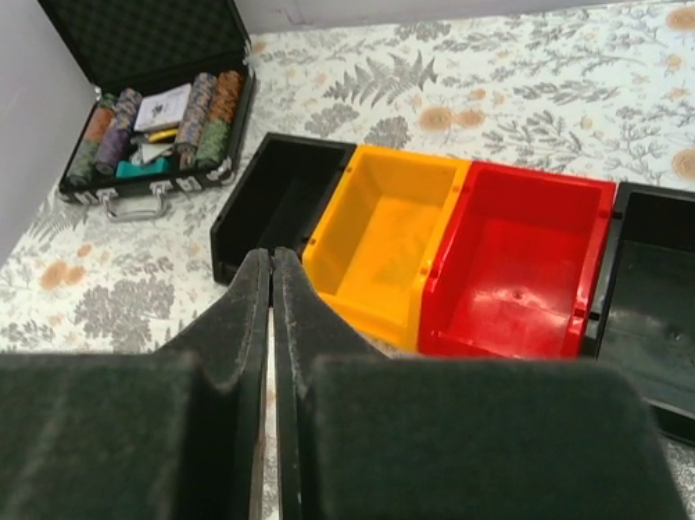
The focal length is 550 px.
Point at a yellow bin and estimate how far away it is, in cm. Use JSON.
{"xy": [371, 250], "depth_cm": 58.8}
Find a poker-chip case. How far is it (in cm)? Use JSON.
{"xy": [143, 10], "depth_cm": 81.5}
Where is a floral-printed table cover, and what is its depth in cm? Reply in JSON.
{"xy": [599, 90], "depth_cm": 59.3}
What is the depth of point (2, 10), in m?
0.85
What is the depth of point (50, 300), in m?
0.75
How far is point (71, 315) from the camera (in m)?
0.71
